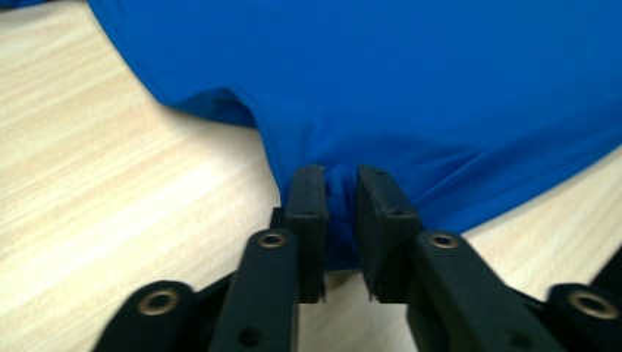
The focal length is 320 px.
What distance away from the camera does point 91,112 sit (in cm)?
14.2

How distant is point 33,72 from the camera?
0.153m

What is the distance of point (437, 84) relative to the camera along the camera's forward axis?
0.502 feet

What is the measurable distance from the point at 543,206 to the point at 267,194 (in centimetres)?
10.2

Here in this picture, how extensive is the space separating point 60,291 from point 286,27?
0.502 feet

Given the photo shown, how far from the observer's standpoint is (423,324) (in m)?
0.069

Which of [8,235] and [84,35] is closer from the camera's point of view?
[8,235]

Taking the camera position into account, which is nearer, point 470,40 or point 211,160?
point 211,160

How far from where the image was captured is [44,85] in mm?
149

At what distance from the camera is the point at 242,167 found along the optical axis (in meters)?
0.128

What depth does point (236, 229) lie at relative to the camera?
0.379ft

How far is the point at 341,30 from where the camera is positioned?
17.0cm

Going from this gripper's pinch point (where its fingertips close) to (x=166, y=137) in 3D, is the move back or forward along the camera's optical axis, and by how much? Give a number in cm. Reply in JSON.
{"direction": "forward", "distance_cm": 2.2}

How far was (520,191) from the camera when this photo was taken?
0.112 metres

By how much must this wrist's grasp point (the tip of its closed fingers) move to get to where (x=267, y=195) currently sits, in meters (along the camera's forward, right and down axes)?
(0.006, -0.026, 0.000)

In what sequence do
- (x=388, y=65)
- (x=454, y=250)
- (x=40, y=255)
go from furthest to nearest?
1. (x=388, y=65)
2. (x=40, y=255)
3. (x=454, y=250)

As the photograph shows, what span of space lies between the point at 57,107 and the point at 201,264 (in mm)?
104

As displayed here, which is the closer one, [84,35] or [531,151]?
[531,151]

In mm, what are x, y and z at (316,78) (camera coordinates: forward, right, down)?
(154, 2, -47)

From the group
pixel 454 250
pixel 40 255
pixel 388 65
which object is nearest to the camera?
pixel 454 250

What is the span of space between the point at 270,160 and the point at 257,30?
0.094 metres

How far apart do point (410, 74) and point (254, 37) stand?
8.3 cm

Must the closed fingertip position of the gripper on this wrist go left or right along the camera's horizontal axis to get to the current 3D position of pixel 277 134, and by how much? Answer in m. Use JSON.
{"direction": "left", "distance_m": 0.022}

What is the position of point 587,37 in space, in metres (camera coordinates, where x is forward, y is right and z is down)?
(0.171, 0.149, -0.075)

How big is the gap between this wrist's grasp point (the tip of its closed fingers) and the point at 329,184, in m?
0.009

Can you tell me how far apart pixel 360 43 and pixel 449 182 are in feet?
0.311

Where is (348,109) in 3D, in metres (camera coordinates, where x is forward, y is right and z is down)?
(0.142, 0.016, -0.030)
